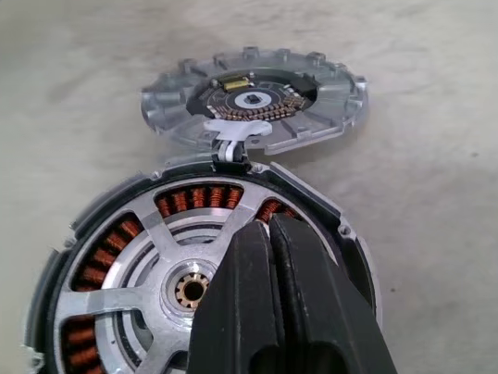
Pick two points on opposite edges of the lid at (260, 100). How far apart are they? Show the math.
Actual span ≈ 10.3 cm
Endpoints: (141, 93), (367, 107)
Span in the image = √((367 - 141)² + (107 - 93)²) = 226 px
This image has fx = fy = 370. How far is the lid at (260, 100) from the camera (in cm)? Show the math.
Depth = focal length · actual span / span in the image = 370 · 10.3 / 226 = 16.9 cm
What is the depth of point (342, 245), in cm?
11.1
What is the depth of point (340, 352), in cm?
5.6
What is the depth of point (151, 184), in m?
0.131
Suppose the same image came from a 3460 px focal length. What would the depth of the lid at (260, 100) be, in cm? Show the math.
Depth = focal length · actual span / span in the image = 3460 · 10.3 / 226 = 157.7 cm
